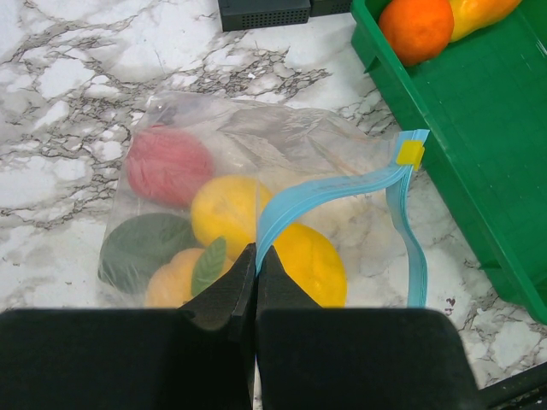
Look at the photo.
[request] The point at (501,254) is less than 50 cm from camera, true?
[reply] yes
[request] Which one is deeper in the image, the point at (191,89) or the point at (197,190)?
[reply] the point at (191,89)
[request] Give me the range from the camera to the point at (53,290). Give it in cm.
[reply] about 32.5 cm
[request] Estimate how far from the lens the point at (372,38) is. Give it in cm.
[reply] about 32.8 cm
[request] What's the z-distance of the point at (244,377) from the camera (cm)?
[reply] about 6.0 cm
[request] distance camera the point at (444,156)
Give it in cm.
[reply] about 31.5 cm
